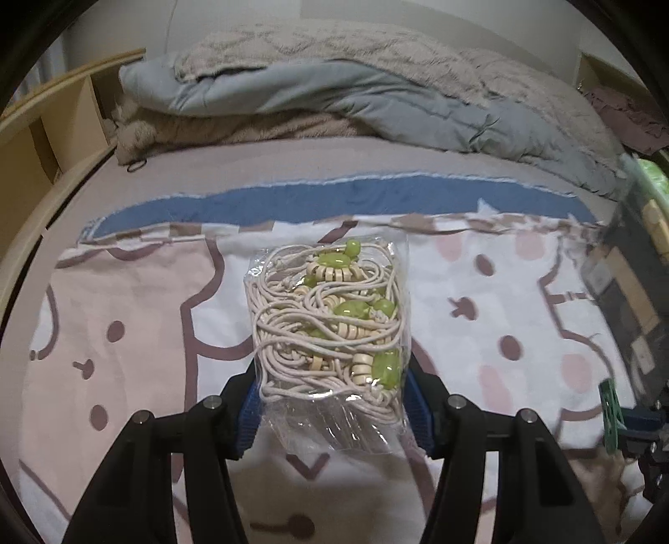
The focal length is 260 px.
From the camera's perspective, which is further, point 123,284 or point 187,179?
point 187,179

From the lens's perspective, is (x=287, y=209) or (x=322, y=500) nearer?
(x=322, y=500)

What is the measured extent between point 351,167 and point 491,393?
29.8 centimetres

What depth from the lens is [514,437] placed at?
0.06 meters

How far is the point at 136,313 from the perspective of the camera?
16.7 centimetres

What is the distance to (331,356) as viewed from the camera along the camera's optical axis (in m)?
0.10

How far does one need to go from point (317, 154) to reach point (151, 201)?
23.4cm

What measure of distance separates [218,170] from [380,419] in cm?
34.5

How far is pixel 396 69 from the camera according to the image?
1.037 feet

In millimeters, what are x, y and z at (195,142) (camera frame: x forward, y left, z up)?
(353, 240, 254)

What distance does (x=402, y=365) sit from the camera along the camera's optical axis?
105 mm

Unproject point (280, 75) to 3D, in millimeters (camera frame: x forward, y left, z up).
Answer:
(289, 80, 321)

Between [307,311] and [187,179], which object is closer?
[307,311]

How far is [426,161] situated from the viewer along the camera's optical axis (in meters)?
0.35

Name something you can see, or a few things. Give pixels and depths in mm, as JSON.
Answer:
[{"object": "cartoon-print sheet", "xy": [125, 317], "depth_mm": 164}]

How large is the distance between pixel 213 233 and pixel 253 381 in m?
0.16

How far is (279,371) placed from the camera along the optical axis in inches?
3.89

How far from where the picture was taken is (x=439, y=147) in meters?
0.40
